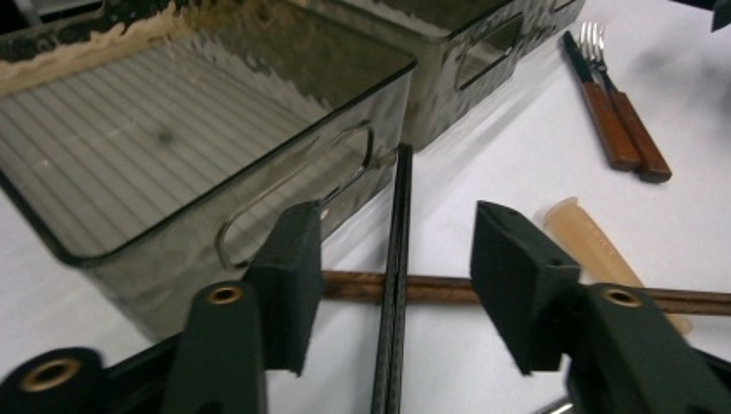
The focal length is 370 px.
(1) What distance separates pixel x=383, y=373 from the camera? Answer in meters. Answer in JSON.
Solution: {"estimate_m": 0.146}
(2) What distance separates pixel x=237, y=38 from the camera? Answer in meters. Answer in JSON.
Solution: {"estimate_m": 0.259}
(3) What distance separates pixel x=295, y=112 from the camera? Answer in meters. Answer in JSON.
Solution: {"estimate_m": 0.260}
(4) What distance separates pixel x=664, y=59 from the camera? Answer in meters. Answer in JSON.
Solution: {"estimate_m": 0.359}
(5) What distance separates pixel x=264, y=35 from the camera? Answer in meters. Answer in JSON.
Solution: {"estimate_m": 0.237}
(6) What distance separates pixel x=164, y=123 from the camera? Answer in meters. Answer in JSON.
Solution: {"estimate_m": 0.245}
